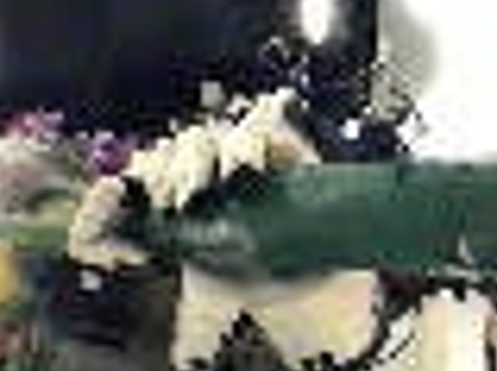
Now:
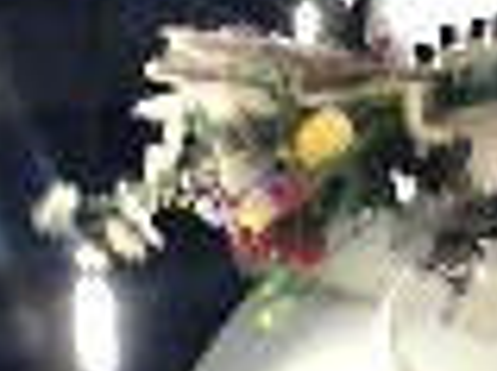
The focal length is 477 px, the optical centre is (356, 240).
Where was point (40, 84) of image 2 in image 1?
[45, 54]
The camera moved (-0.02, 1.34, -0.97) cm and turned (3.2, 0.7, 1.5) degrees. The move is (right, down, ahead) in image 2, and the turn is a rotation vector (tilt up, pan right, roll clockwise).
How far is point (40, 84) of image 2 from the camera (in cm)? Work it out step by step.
Match in image 1: (45, 54)
Lens distortion: too large to triangulate
Depth ≈ 248.9 cm
